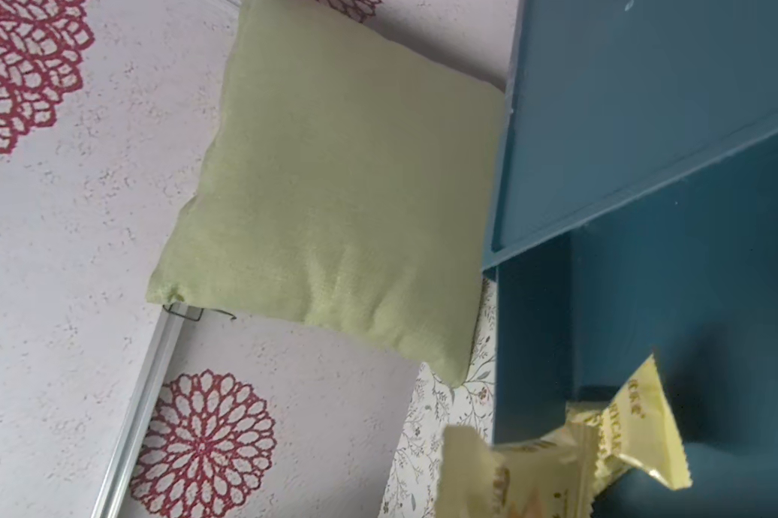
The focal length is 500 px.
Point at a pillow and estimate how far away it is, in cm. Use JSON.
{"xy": [336, 212], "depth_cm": 60.7}
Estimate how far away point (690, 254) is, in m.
0.246
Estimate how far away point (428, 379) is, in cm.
78.1
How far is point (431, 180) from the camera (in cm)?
64.5
